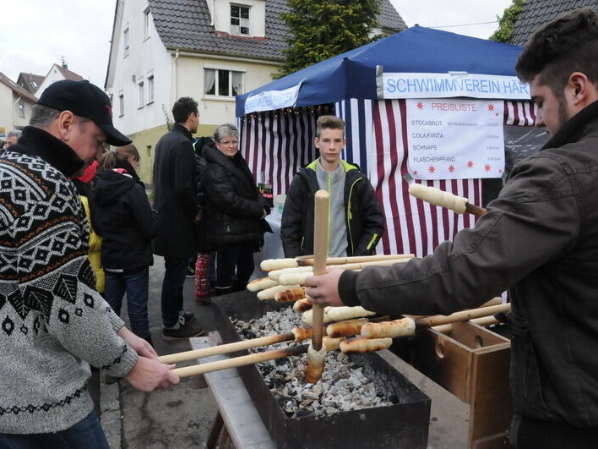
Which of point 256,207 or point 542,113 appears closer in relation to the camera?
point 542,113

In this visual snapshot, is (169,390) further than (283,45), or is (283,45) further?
(283,45)

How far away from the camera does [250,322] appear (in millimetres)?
3150

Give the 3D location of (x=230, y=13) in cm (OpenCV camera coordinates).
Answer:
(-278, -852, 1904)

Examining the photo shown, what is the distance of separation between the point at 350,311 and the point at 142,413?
2378 millimetres

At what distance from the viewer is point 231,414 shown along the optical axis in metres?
2.15

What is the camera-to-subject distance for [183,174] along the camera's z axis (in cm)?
464

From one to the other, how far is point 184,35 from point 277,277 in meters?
18.3

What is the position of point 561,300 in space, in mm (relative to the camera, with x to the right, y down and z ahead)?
(703, 204, 1291)

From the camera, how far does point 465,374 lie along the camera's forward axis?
1.90 meters

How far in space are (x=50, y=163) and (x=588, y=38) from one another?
168 cm

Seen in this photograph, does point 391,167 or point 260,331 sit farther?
point 391,167

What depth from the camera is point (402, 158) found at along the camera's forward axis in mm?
4817

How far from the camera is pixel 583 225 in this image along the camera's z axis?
1.20 metres

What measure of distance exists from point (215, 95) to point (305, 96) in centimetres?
1441

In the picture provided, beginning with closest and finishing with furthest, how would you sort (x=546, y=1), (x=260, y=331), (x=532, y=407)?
(x=532, y=407) → (x=260, y=331) → (x=546, y=1)

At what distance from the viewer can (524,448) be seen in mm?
1444

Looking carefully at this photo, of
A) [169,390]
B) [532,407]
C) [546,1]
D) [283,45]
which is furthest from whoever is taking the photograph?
[283,45]

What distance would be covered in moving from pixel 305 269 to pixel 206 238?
304cm

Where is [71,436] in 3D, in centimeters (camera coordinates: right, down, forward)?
(-80, 74, 164)

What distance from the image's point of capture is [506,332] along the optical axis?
3924 millimetres

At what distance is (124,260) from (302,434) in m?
2.70

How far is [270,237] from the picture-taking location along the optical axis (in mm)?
6055
